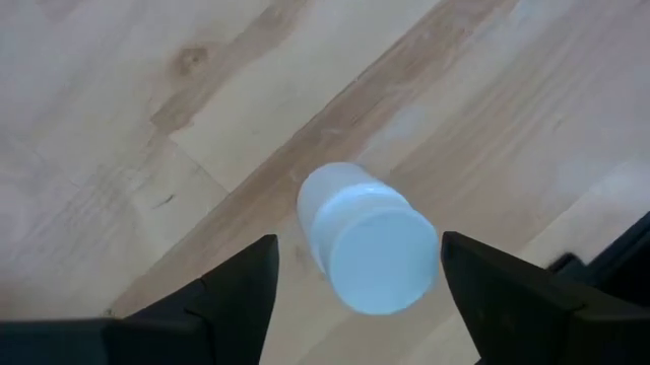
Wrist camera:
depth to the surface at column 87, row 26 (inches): 4.9
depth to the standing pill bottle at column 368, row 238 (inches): 3.8
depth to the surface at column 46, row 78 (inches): 4.9
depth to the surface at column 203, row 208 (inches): 5.8
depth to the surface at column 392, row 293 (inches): 3.9
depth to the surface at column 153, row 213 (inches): 5.7
